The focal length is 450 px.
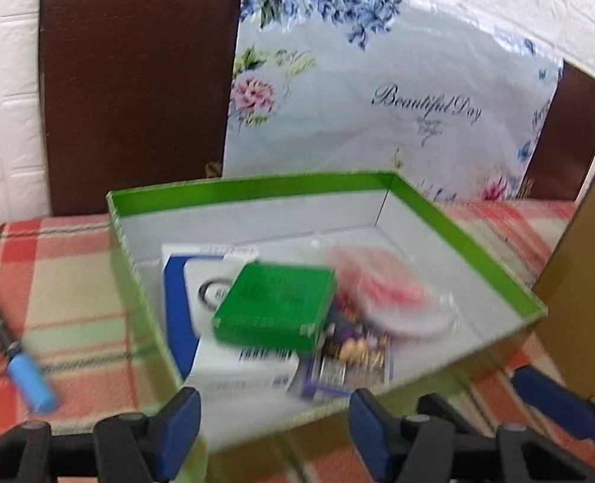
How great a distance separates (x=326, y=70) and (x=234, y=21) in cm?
9.7

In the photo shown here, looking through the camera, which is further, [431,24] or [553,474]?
[431,24]

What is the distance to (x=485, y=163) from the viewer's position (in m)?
0.54

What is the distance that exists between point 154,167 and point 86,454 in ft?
1.08

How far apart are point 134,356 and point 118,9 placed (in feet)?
0.84

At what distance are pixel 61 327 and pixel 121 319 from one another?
0.138 feet

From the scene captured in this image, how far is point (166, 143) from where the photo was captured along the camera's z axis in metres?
0.37

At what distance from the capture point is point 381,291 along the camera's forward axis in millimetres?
282

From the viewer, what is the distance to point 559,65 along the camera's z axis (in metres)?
0.50

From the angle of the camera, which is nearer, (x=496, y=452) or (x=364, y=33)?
(x=496, y=452)

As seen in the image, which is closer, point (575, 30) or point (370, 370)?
point (370, 370)

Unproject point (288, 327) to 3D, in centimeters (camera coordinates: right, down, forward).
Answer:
(-0.5, 4.3, 21.9)

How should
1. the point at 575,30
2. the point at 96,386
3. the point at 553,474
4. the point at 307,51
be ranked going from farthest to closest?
the point at 575,30 > the point at 307,51 > the point at 96,386 > the point at 553,474

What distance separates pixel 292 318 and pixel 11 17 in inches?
12.35

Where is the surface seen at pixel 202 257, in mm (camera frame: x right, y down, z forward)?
(-63, 10, 292)

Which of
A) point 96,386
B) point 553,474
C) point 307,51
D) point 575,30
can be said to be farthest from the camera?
point 575,30

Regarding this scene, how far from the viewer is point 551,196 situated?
64.9 cm

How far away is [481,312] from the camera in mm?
329

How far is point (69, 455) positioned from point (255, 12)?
34.3 cm

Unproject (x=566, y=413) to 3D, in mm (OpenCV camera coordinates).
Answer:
(114, 67, 151)

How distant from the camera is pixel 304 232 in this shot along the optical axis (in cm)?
39.2

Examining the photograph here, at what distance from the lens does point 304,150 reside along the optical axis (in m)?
0.43

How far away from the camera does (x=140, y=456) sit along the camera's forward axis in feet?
0.25
